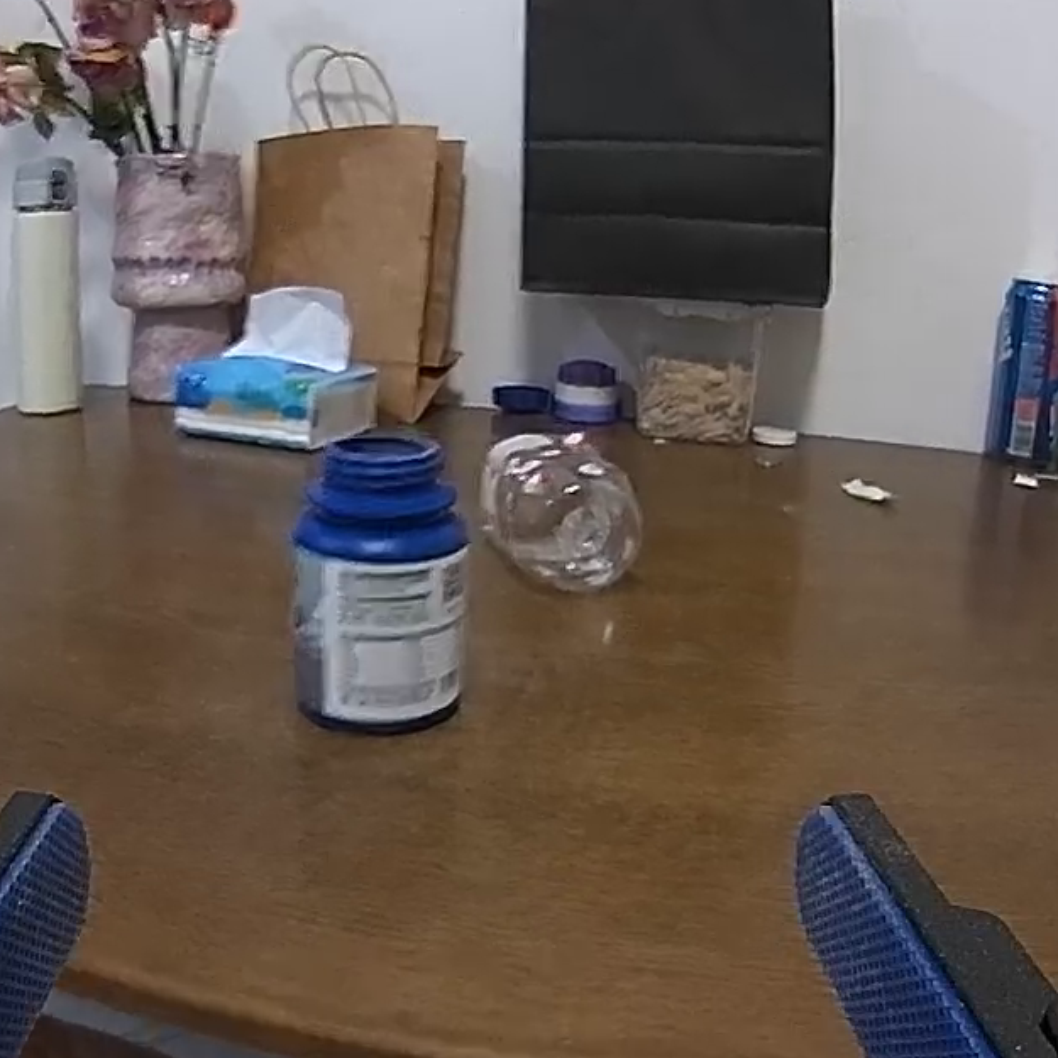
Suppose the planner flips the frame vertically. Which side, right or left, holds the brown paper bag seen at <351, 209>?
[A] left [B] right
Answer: A
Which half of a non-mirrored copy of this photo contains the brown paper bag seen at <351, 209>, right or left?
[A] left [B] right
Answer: A
